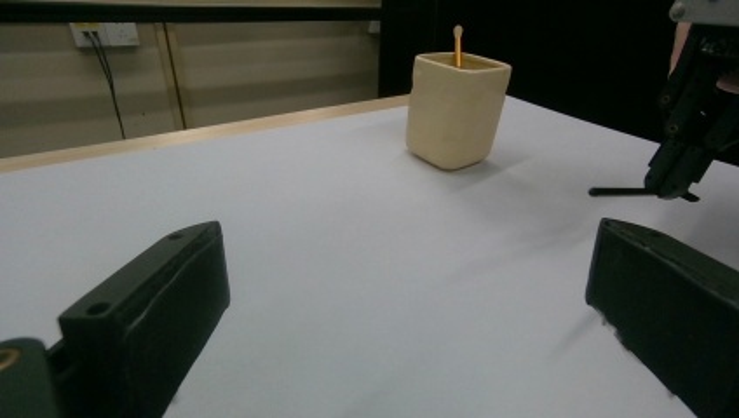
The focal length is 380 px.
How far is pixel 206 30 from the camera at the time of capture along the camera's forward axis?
1350 mm

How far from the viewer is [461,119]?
38.6 cm

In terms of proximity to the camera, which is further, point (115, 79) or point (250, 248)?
point (115, 79)

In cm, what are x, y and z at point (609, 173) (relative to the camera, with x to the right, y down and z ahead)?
(28.6, -4.4, 45.0)

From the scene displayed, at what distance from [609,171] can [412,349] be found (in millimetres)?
378

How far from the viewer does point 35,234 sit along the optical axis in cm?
28.3

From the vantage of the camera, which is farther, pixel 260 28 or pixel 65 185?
pixel 260 28

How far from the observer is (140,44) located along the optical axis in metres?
1.239

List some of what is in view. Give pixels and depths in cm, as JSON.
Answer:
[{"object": "cup", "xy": [454, 108], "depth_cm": 38.2}, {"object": "rod", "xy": [619, 190], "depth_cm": 40.8}]

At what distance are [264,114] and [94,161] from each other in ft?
4.318

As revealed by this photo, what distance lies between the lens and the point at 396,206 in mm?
354

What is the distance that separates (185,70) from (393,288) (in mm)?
1415

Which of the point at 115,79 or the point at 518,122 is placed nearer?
the point at 518,122

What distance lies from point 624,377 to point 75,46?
149.9 cm

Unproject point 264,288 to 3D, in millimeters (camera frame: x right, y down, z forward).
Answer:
(-71, 53, 254)

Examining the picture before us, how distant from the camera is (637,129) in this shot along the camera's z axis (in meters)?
0.846

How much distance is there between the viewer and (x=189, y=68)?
4.494ft

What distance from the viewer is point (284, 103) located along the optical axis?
1.677 m
